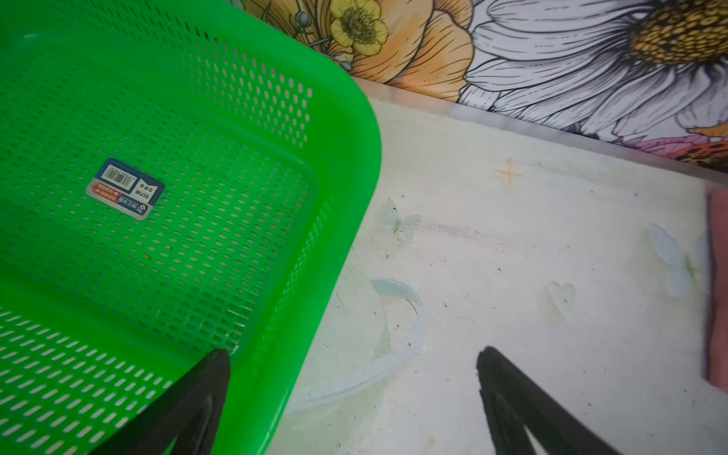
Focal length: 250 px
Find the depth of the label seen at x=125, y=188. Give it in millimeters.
228
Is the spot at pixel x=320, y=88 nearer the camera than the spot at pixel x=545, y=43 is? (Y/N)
Y.
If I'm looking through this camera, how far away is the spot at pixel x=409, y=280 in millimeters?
254
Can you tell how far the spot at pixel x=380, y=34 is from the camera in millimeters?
256
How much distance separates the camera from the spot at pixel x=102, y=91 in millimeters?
240
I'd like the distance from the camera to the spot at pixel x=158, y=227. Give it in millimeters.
227
